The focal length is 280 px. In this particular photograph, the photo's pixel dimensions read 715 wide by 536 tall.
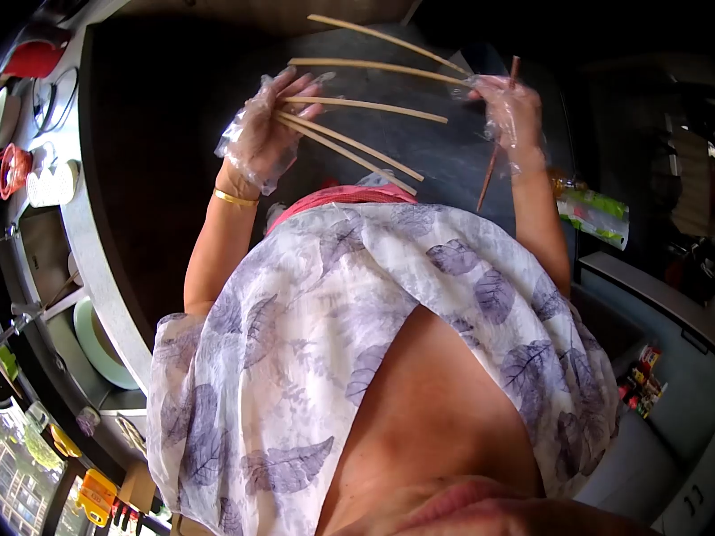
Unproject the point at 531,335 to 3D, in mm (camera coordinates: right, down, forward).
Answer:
(123, 46, 162)

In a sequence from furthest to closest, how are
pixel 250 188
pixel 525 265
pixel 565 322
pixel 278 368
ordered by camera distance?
pixel 250 188
pixel 525 265
pixel 565 322
pixel 278 368

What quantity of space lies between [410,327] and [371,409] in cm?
5.5

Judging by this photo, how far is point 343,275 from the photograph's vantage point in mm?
185

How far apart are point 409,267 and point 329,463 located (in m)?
0.132

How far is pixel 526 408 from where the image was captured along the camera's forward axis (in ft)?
0.419

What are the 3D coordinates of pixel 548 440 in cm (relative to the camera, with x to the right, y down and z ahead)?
(12.5, 10.9, 12.1)

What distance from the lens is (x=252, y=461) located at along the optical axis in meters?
0.112

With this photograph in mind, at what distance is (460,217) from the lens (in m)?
0.230

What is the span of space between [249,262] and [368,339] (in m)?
0.121

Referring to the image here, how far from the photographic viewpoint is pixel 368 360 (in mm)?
140

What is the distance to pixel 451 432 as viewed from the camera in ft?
0.391

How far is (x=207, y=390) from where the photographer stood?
155 millimetres

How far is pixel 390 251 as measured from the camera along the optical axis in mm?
198

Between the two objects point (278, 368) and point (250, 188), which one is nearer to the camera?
point (278, 368)

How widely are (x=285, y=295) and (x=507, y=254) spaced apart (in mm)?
188

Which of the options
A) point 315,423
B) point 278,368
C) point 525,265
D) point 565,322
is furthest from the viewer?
point 525,265

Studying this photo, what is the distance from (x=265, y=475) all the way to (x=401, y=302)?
130mm

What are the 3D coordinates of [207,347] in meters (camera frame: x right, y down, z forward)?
(-0.114, 0.058, 0.181)

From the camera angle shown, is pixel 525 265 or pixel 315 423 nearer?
pixel 315 423

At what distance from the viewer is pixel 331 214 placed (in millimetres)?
225

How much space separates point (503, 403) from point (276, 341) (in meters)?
0.143
